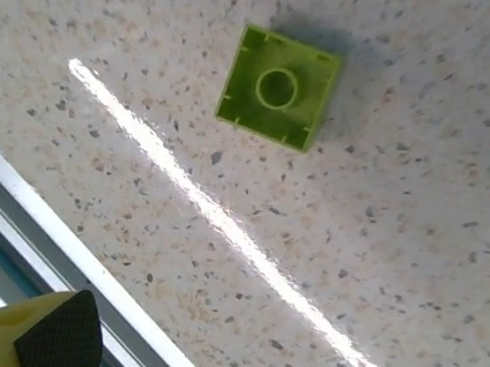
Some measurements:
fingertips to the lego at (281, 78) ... 0.09 m
